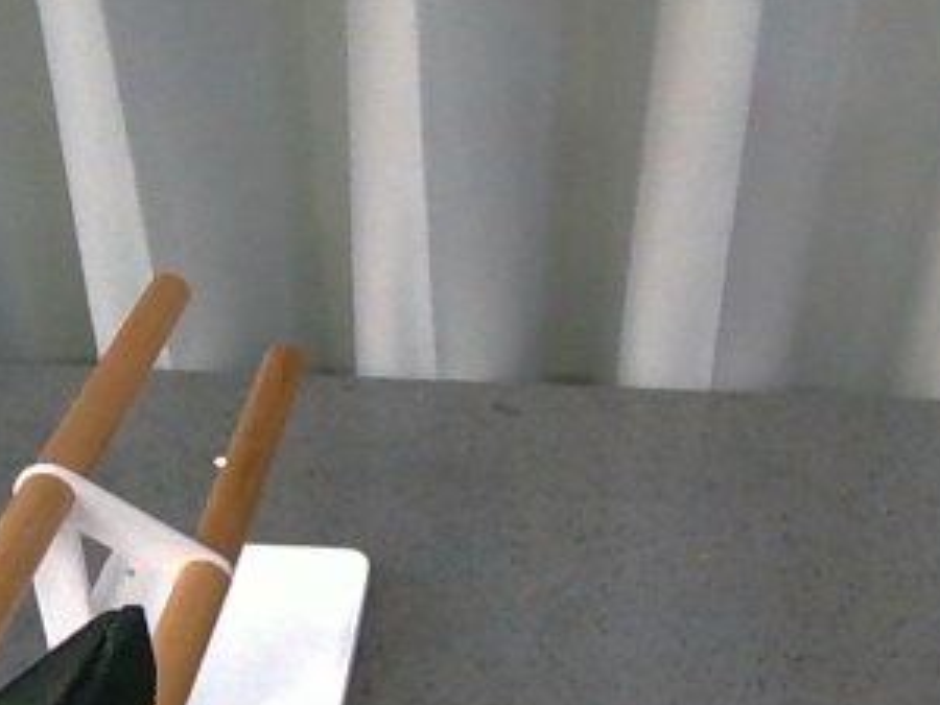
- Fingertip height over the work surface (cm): 27.3
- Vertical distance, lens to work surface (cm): 34.3
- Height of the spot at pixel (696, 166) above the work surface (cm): 12.9
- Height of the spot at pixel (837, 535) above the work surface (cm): 0.0
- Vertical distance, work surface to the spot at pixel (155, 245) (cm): 8.1
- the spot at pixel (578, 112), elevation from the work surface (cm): 14.3
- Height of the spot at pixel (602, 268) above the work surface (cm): 5.7
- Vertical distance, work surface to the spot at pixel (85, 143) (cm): 13.2
